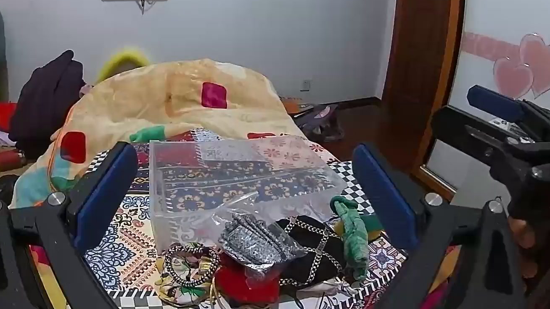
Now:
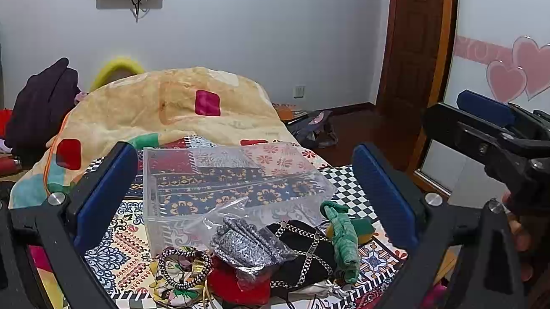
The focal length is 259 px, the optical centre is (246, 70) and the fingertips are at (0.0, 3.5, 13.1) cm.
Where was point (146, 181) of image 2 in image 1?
[152, 174]
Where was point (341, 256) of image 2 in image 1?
[351, 253]
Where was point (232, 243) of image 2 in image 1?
[241, 240]
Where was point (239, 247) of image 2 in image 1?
[248, 244]
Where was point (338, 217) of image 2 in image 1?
[348, 213]
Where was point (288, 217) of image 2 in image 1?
[297, 212]
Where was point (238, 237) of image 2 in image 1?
[247, 233]
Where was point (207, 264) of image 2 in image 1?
[214, 261]
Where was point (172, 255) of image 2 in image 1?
[178, 252]
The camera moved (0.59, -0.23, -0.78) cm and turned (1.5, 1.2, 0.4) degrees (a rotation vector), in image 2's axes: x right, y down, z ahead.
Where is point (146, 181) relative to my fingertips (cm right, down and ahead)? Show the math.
In image 1: (152, 174)
Lens distortion: too large to triangulate
Depth ≈ 28.6 cm
Right of the camera ≈ -12.5 cm
Down from the camera ≈ 13.9 cm
Offset = (right, down, depth) − fingertips = (-12.5, 13.9, 28.6) − (0.0, 3.5, 13.1) = (-12.5, 10.4, 15.5) cm
Would closing now pinch that exact spot? no
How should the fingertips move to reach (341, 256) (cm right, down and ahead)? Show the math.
In image 1: (351, 253)
Lens distortion: too large to triangulate
Depth ≈ 21.4 cm
Right of the camera ≈ 10.4 cm
Down from the camera ≈ 20.3 cm
Offset = (right, down, depth) − fingertips = (10.4, 20.3, 21.4) − (0.0, 3.5, 13.1) = (10.4, 16.8, 8.3) cm
Would closing now pinch that exact spot? no
